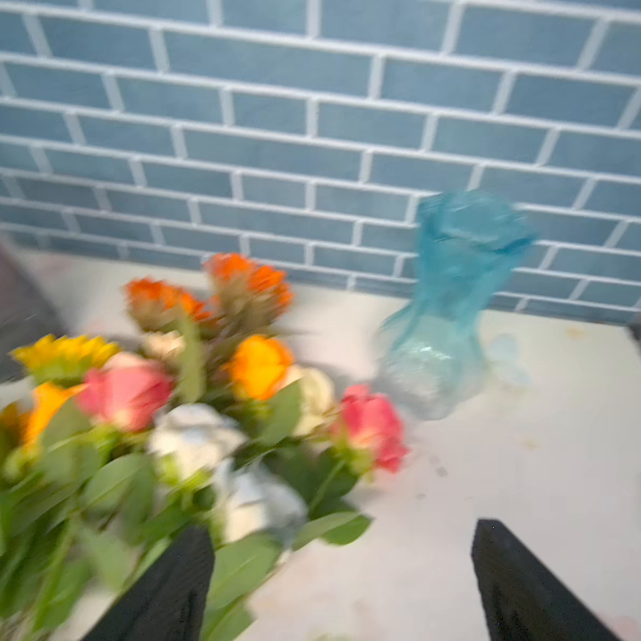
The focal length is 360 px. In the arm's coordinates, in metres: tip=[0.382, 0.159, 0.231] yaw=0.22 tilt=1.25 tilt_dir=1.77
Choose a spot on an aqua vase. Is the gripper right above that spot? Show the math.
Aqua vase: at (475, 234)
Where the gripper would land: below the image
Gap right in the image ≈ 0.102 m
Gap up in the image ≈ 0.200 m
Image right, in the arm's axes = (cos(yaw), sin(yaw)) = (cos(0.22), sin(0.22)) = (0.976, 0.218)
Image up, in the arm's axes = (-sin(yaw), cos(yaw)) = (-0.218, 0.976)
Move = gap right · image right + gap up · image up = 0.102 · (0.976, 0.218) + 0.200 · (-0.218, 0.976) = (0.056, 0.217) m
New position = tip + move = (0.382, 0.159) + (0.056, 0.217) = (0.438, 0.376) m
Length of the move = √(0.056² + 0.217²) = 0.224 m
Lined up (within 0.02 m)? 0.224 ≥ 0.02, so no
